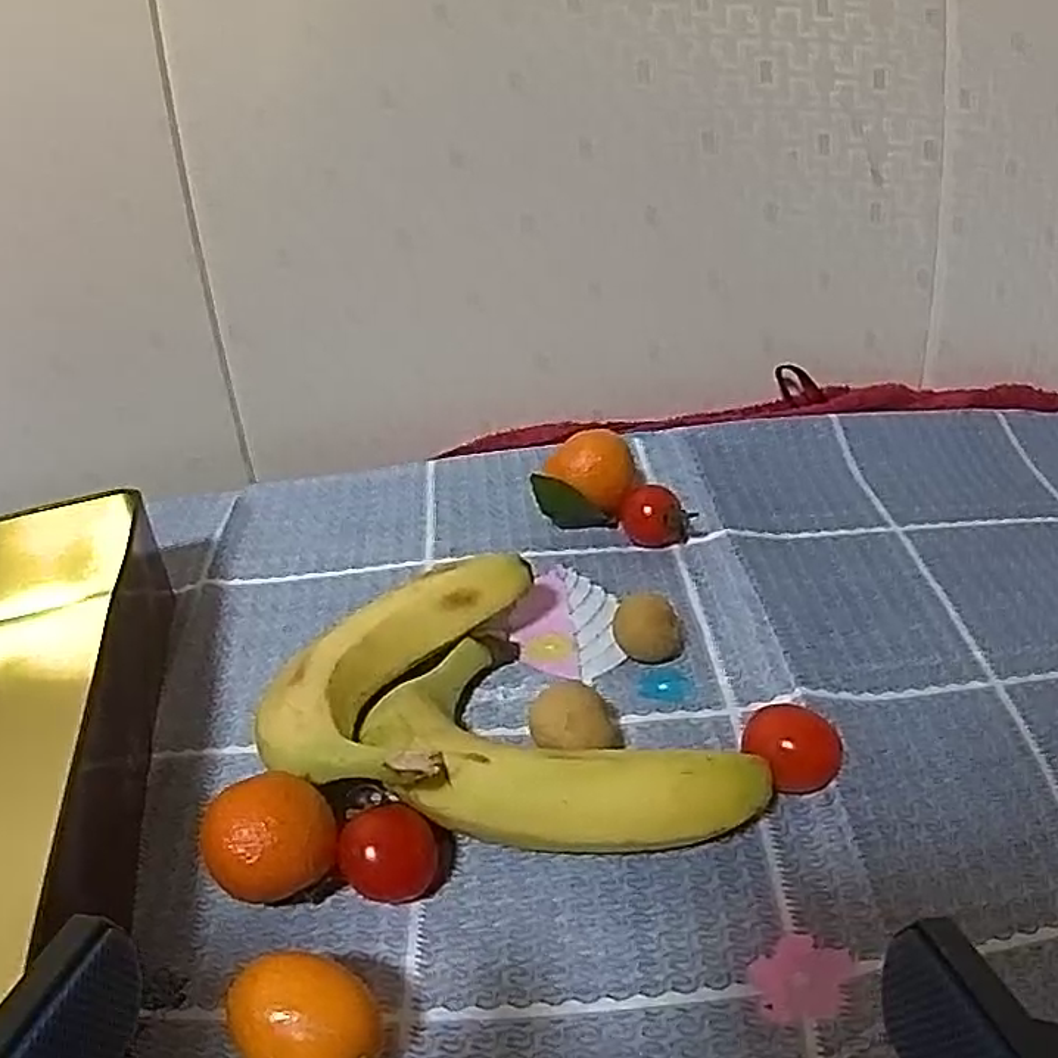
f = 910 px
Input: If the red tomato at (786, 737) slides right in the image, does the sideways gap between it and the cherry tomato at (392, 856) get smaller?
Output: no
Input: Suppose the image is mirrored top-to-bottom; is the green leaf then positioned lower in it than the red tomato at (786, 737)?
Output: yes
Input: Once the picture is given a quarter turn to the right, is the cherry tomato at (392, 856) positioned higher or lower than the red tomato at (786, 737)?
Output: higher
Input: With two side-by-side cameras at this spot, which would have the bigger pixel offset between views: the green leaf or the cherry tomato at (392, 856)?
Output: the cherry tomato
